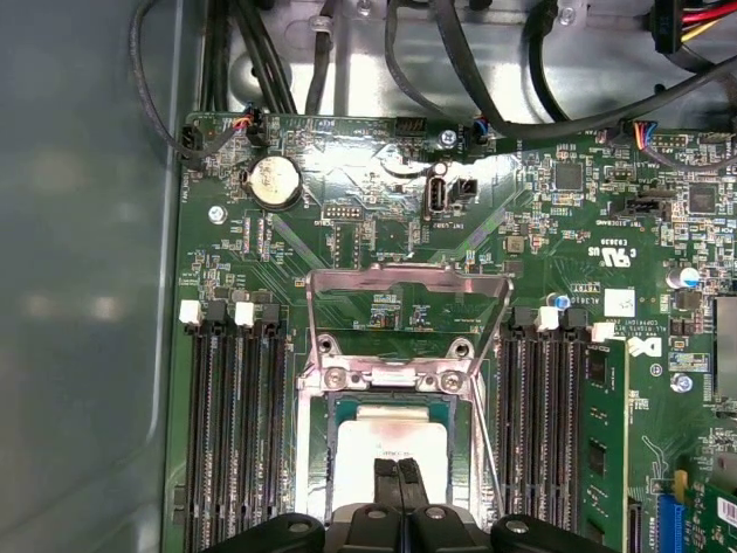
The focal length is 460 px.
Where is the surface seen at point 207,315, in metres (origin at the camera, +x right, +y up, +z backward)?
(-0.060, -0.014, -0.172)

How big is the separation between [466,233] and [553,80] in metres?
0.086

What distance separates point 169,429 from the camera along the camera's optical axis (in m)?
0.184

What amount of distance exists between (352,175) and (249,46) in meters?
0.078

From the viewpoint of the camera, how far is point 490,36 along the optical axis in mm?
213

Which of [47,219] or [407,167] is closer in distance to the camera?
[47,219]

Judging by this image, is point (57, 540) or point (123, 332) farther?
point (123, 332)

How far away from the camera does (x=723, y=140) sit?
19.6 cm

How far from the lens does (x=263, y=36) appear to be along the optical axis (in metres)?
0.205

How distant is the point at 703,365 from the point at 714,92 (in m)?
0.124

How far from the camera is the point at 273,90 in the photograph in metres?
0.207

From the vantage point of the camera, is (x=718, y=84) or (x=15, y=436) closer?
(x=15, y=436)

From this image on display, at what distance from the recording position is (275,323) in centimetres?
17.2

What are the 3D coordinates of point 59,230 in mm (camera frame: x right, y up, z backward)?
(-81, 12, -120)

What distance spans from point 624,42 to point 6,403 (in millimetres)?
267

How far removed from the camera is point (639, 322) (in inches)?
7.54

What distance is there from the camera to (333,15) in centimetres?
21.2
